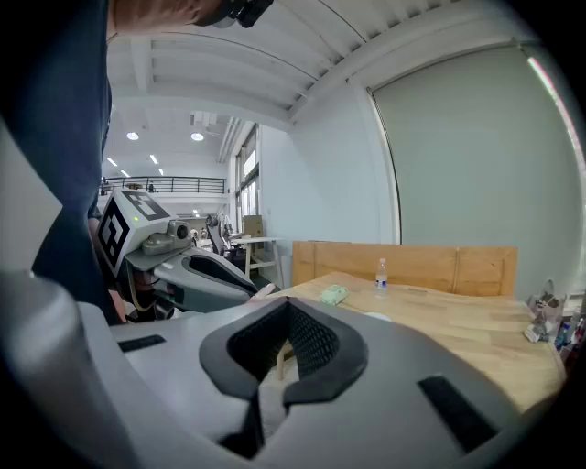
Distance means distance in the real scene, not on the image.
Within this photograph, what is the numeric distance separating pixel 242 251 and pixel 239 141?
5.27 metres

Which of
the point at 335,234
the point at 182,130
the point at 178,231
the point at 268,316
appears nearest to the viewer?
the point at 268,316

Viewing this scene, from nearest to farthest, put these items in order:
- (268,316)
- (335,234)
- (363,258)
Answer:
(268,316), (363,258), (335,234)

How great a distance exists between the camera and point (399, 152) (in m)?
0.94

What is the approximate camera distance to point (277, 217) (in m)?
2.36

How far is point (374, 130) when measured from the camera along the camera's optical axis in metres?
0.94

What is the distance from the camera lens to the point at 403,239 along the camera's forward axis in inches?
39.49

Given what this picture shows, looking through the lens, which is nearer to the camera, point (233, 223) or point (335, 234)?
point (335, 234)

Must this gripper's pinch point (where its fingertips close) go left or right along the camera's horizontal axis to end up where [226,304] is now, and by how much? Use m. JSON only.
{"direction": "left", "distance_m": 0.056}

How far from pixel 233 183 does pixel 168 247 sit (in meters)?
6.76

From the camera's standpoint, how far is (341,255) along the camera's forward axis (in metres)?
1.25

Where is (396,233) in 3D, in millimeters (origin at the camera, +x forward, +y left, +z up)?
(1003, -872, -9)

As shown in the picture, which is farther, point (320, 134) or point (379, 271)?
point (320, 134)

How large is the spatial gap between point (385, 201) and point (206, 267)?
118.1 cm

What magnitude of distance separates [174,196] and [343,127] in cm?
730.5

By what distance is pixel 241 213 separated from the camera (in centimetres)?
536.3

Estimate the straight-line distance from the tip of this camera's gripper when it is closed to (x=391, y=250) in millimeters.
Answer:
1067

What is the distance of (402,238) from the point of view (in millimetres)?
1008

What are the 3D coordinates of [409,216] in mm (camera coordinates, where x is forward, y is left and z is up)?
(950, -973, 128)

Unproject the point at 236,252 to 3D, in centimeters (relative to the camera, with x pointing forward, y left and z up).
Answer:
(227.2, 96.8, -35.0)

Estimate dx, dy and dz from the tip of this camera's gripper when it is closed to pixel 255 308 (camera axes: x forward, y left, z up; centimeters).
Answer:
(-2.0, 1.8, 0.1)

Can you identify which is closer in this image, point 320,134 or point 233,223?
point 320,134

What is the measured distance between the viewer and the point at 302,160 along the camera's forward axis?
5.796 ft

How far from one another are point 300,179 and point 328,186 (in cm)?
52.4

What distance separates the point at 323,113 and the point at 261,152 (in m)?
1.96

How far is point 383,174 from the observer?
94.1 cm

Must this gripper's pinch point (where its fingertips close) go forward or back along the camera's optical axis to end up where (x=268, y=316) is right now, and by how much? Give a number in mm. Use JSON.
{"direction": "back", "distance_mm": 25}
